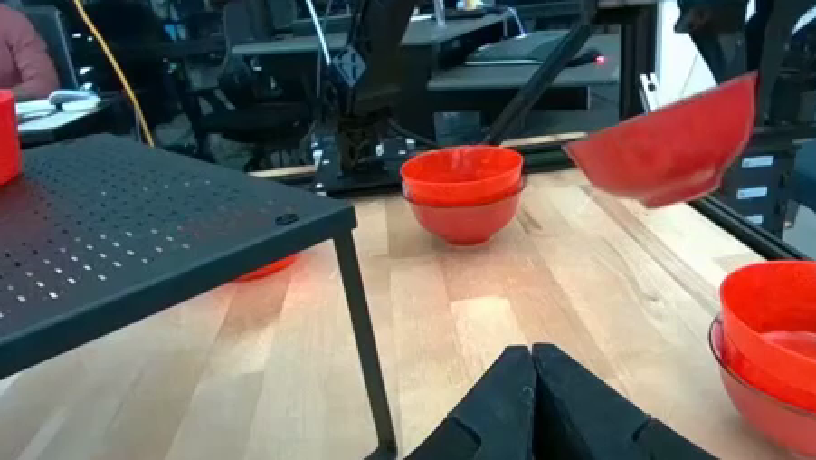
Query: real length of the plain red mini bowl at column 657, row 158? No need to be exact.
Result: 9 cm
Query: Please report the distance between the lens and the plain red mini bowl at column 657, row 158. No need to be exact.
Result: 34 cm
